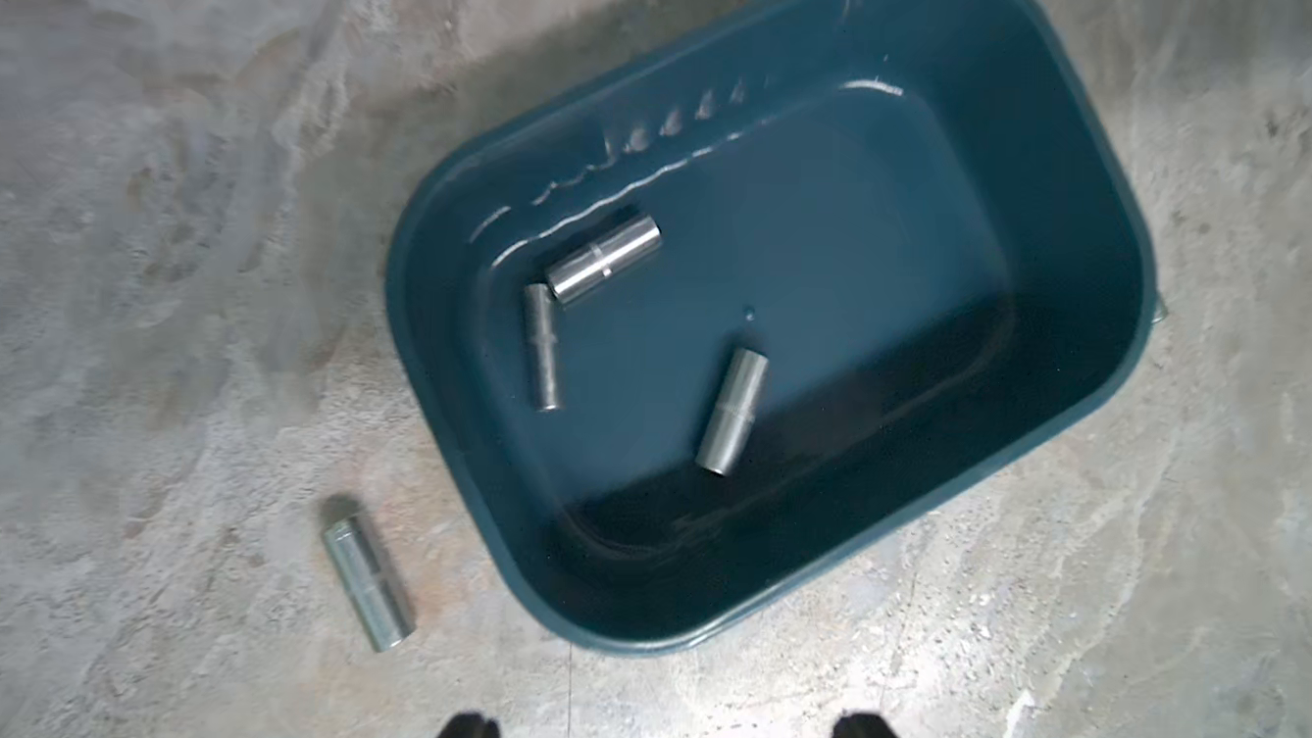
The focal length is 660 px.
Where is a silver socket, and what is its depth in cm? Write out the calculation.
Position in the image: (731, 421)
Edge pixels: (713, 471), (755, 352)
Apparent size = √((755 − 713)² + (471 − 352)²) = 126 px
Physical size ≈ 4.8 cm
Depth = focal length × physical size / apparent size = 660 × 4.8 / 126 = 25.1 cm
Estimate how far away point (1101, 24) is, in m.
0.307
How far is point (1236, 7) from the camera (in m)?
0.315
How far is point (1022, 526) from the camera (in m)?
0.287
